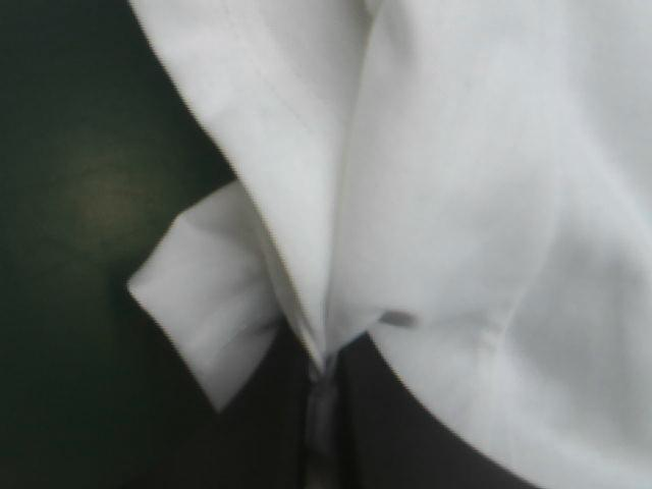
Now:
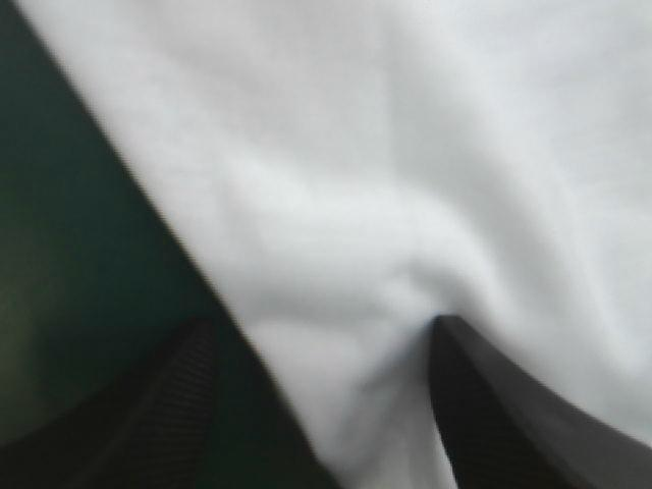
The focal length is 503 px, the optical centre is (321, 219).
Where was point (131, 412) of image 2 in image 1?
on the gripper
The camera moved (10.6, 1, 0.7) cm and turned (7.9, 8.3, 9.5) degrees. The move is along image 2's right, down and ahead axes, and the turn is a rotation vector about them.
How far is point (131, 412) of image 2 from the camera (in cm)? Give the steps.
In image 1: it moves with the camera, so can't triangulate
Depth ~ 7.7 cm
